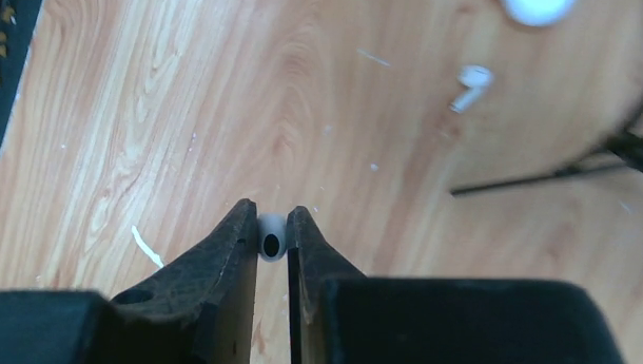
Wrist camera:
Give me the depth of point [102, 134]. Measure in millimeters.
286mm

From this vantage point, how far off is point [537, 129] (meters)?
0.309m

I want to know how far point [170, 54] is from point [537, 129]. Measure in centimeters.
24.6cm

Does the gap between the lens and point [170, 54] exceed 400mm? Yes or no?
no

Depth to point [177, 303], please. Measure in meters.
0.072m

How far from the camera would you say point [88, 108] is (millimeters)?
282mm

